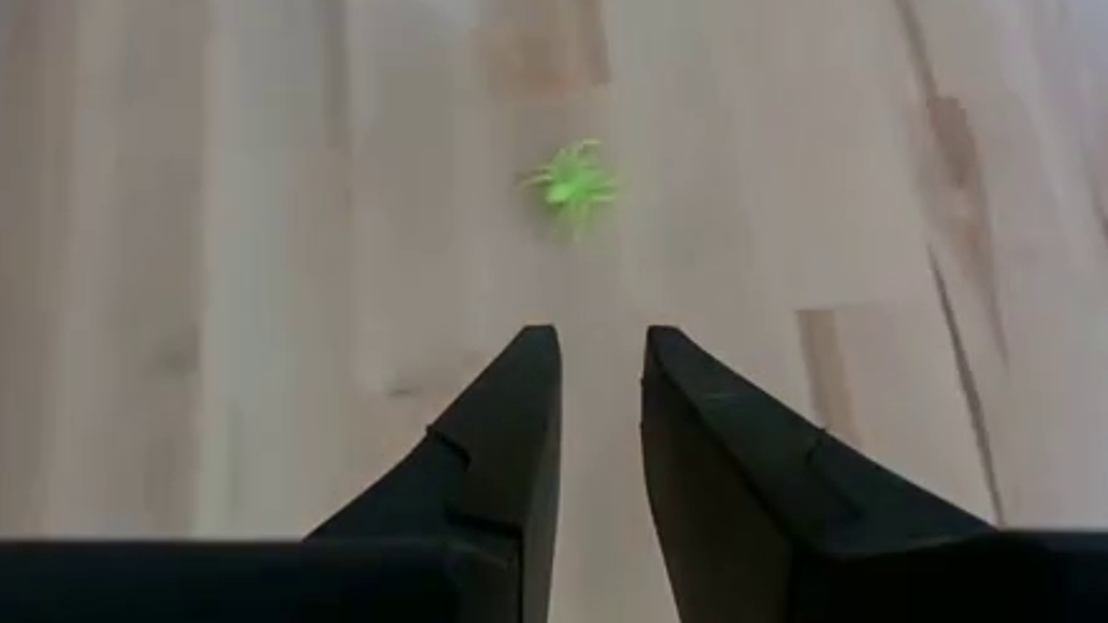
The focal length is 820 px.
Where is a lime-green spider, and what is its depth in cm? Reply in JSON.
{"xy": [574, 177], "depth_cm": 25.6}
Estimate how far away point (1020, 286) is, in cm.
24.2
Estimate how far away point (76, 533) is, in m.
0.227
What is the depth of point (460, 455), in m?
0.070
